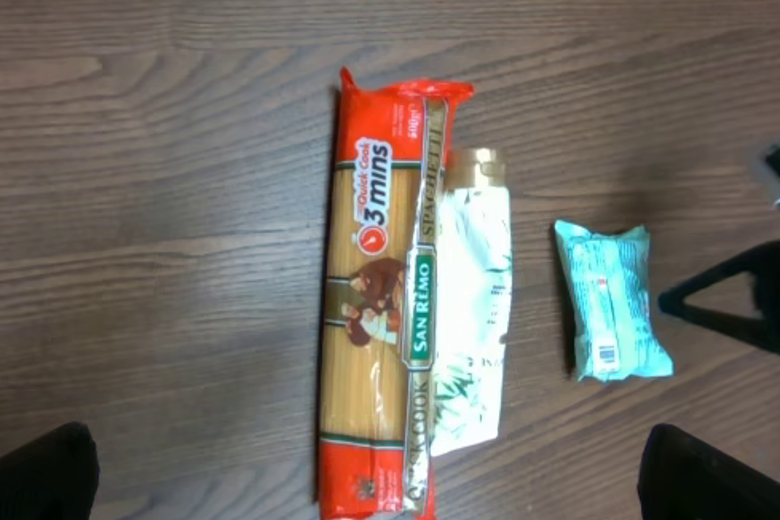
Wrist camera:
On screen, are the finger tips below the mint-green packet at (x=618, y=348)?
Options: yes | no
yes
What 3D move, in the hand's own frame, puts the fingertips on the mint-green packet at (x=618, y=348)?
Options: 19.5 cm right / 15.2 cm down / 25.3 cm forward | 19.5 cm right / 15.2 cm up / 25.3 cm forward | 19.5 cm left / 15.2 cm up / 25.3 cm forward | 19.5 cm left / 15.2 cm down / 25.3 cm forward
19.5 cm right / 15.2 cm down / 25.3 cm forward
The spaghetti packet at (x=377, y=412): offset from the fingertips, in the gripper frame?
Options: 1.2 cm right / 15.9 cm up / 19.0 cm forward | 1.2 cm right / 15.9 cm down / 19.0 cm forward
1.2 cm right / 15.9 cm down / 19.0 cm forward
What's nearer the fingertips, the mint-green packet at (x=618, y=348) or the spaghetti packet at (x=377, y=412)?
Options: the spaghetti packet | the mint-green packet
the spaghetti packet
